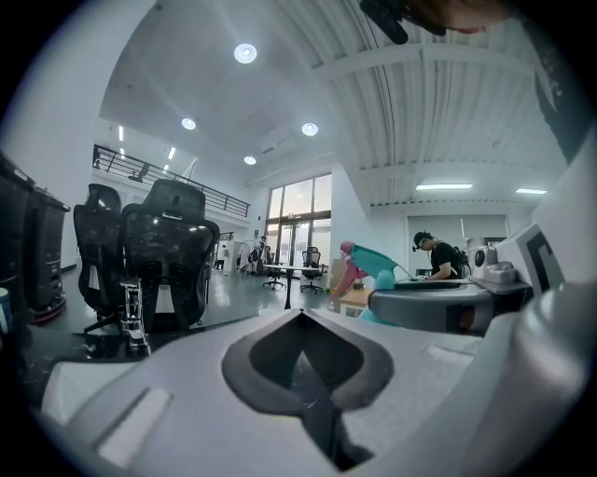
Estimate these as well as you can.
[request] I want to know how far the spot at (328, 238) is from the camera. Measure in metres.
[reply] 4.717
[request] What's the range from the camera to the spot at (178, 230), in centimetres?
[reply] 57.0
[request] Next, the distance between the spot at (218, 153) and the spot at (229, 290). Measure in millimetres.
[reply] 5634
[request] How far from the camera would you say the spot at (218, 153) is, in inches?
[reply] 198.4
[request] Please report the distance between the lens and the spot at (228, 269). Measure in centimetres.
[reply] 576.2
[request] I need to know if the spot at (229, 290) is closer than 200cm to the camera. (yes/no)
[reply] no
